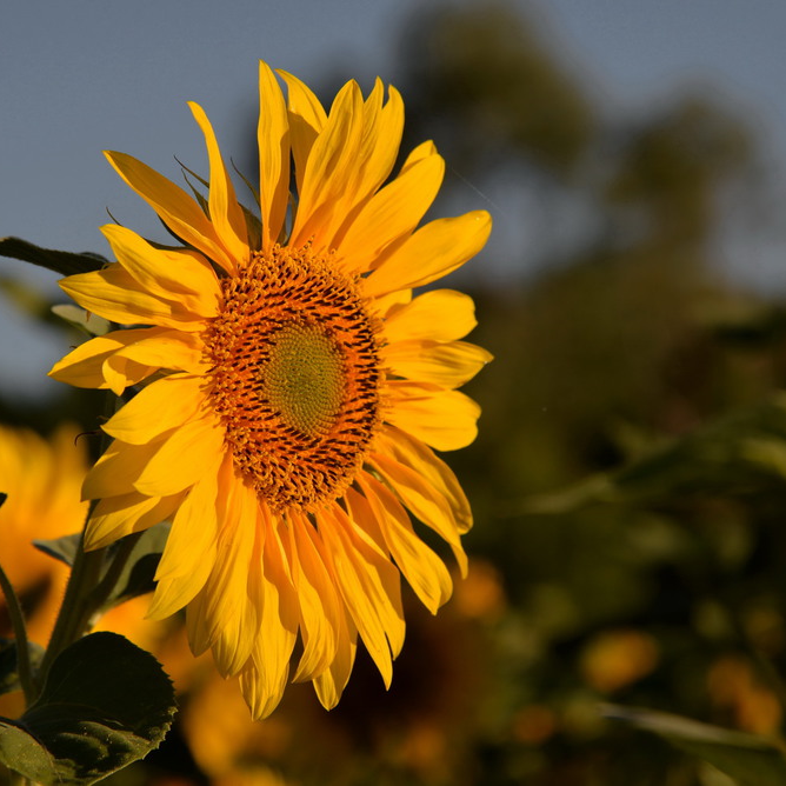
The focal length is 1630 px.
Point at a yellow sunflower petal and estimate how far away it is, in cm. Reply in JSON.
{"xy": [232, 578], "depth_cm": 49.2}
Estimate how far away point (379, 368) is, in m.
0.539
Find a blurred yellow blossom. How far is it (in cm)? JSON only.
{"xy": [5, 534], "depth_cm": 78.4}
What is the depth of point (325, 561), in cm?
52.5
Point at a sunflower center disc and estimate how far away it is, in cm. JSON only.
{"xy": [295, 377], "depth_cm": 54.7}
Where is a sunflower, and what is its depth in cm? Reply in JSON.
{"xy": [290, 393], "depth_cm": 54.1}
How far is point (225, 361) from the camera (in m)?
0.520
